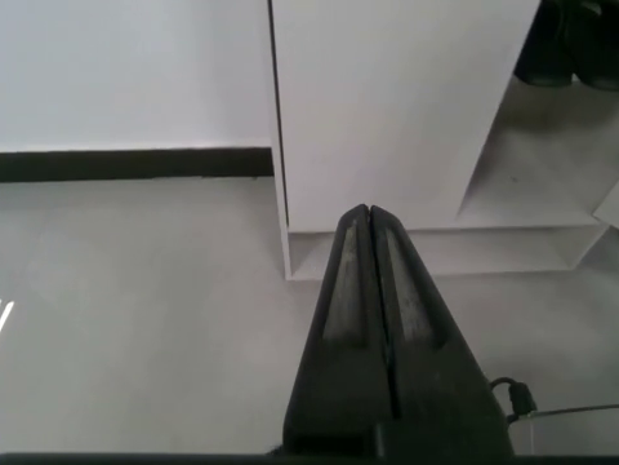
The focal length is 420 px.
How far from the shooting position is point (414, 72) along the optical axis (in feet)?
1.058

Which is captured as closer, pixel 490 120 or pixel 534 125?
pixel 490 120

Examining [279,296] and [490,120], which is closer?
[490,120]

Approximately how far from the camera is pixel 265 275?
509 mm

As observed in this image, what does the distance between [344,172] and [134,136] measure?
324mm

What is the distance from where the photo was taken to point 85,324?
46.8 cm

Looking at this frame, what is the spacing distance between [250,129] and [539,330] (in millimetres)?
434

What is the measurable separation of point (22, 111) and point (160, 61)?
7.67 inches

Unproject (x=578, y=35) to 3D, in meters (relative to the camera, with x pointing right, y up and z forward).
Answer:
(0.249, 0.182, 0.376)

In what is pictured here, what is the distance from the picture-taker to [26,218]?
565 mm

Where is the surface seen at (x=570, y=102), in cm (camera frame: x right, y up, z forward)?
(32.0, 15.9, 49.8)

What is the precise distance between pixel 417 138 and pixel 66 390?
411 millimetres

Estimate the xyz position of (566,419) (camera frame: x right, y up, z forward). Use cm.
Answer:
(25.1, -18.2, 39.2)

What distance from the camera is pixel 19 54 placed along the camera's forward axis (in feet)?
1.618

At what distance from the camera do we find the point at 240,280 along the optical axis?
1.657 ft

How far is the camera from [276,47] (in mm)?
307

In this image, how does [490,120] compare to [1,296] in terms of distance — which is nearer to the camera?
[490,120]

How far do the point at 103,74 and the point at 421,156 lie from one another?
15.07 inches

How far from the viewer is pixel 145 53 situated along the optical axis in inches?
19.35

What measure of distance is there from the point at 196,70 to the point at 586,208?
47.4 centimetres

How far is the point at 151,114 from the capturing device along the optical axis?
1.801 feet
